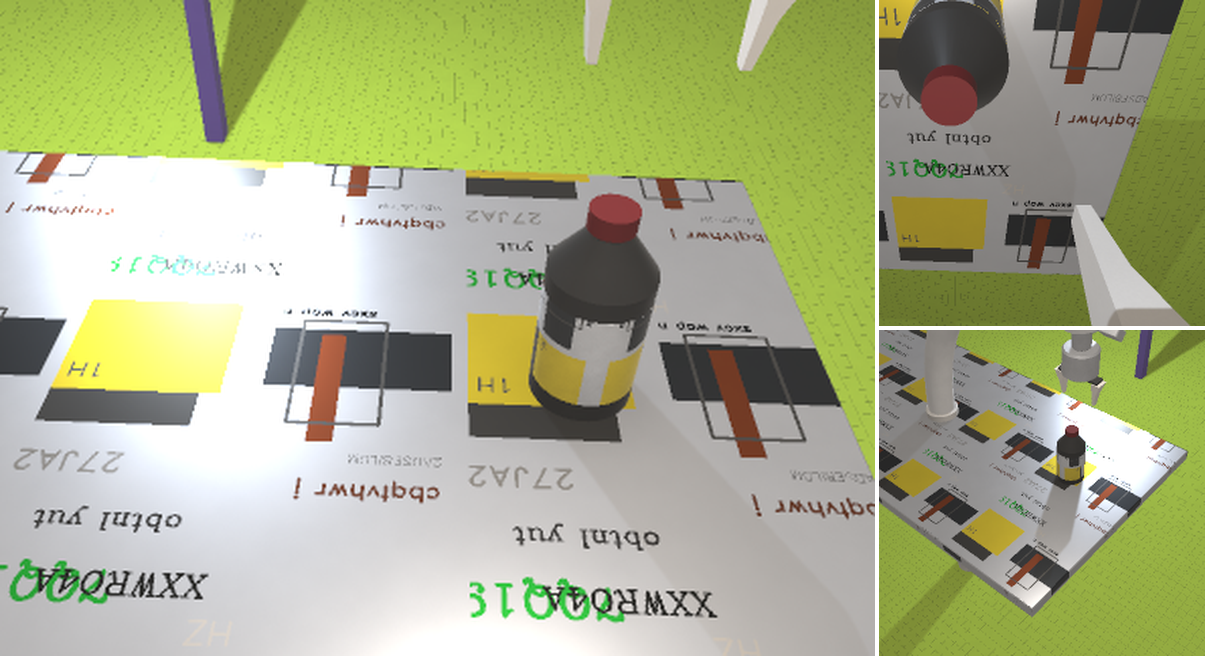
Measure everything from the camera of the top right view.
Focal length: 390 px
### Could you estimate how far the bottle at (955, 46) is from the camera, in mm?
209 mm

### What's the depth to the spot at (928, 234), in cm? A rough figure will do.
47 cm

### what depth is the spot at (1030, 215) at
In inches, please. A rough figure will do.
18 in

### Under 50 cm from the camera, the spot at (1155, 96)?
No

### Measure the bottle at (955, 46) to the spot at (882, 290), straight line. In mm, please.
1729 mm

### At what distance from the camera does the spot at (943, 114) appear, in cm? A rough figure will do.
21 cm

